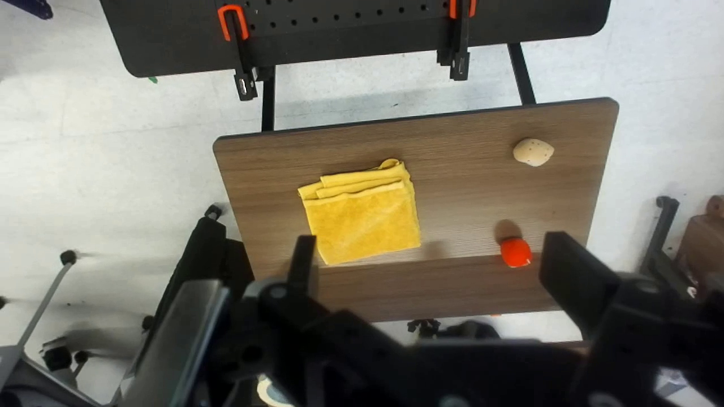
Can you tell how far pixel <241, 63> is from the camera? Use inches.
20.5
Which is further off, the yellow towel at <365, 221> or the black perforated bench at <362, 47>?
yellow towel
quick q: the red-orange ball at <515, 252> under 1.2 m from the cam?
yes
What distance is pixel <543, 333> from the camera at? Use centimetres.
183.9
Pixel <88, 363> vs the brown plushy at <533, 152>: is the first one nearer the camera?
no
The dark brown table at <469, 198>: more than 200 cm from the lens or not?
no
